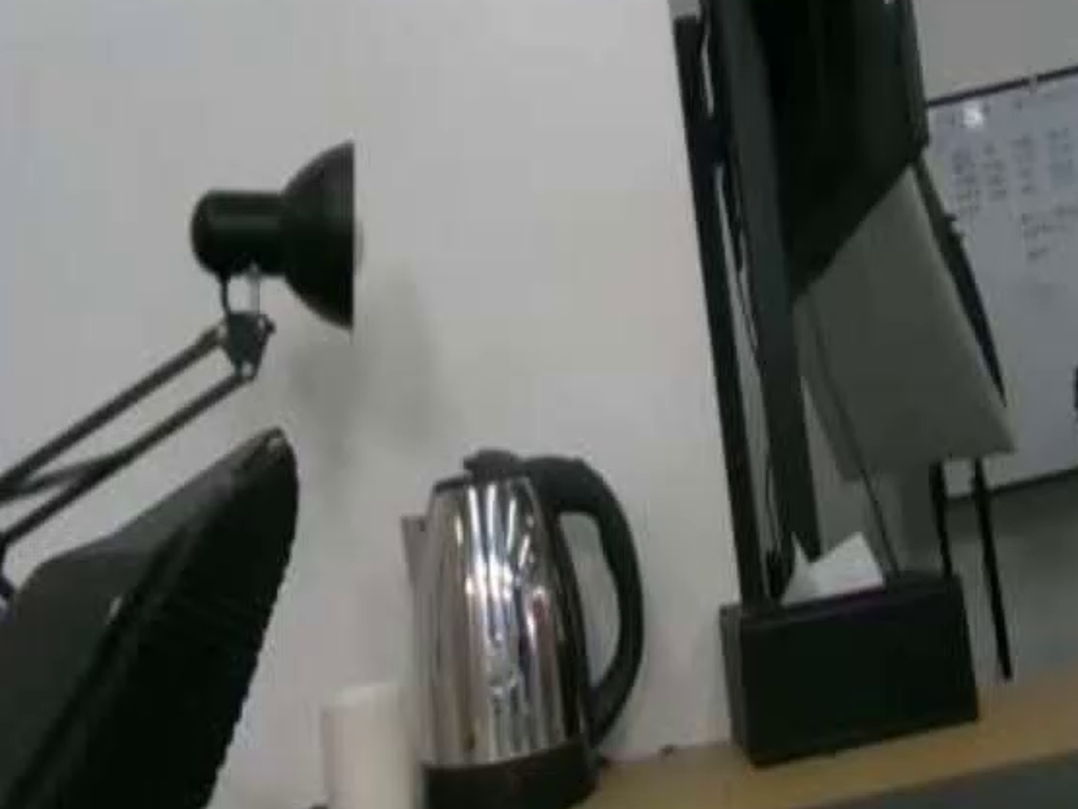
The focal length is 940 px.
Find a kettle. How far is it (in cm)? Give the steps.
Pixel: (516, 714)
Edge pixels: (418, 646), (642, 630)
Size in pixels = √((642 − 418)² + (646 − 630)²) = 225 px
Actual size ≈ 19.8 cm
Depth = focal length × actual size / size in pixels = 940 × 19.8 / 225 = 82.7 cm
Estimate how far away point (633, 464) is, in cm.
92.3
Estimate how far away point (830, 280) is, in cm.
201.1
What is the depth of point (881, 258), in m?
1.896
